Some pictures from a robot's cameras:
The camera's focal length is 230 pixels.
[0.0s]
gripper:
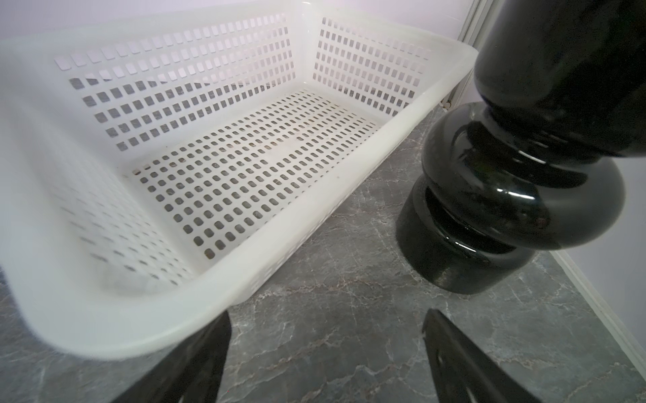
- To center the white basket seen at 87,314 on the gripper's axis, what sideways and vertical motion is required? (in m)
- 0.068 m left and 0.031 m up.
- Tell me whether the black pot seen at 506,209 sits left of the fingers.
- No.
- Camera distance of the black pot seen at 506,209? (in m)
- 0.115 m.
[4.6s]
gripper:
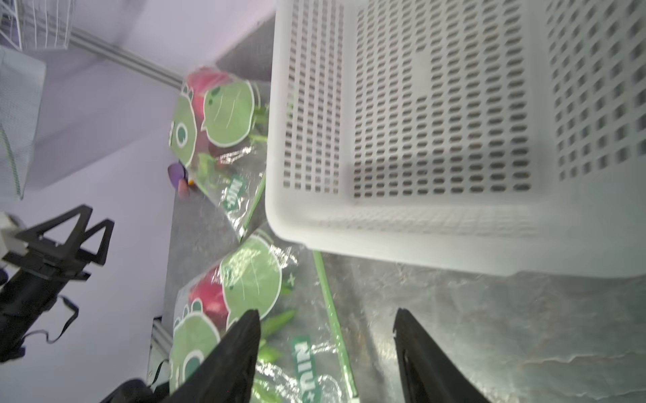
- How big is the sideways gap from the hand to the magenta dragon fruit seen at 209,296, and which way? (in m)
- 0.179 m left.
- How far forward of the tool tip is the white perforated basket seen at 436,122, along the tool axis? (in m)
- 0.182 m.
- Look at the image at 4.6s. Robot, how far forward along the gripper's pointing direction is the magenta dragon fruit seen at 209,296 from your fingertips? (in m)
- 0.181 m.
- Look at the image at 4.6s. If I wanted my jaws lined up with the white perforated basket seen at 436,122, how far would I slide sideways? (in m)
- 0.115 m right.
